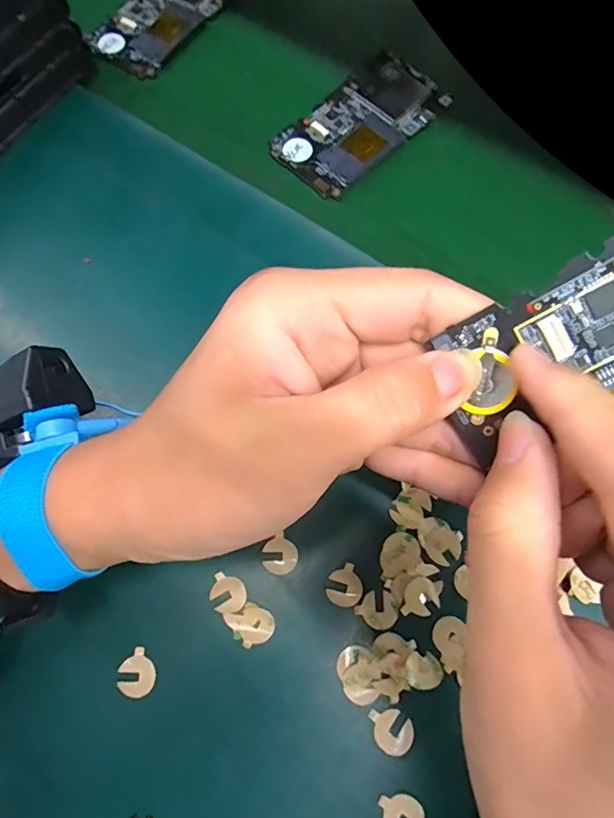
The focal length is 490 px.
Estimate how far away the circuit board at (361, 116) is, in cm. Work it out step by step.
Endpoints: (295, 175), (420, 72)
True span ≈ 11.2 cm
Span in the image = √((420 − 295)² + (175 − 72)²) = 162 px
Depth = focal length × true span ÷ span in the image = 490 × 11.2 ÷ 162 = 33.9 cm
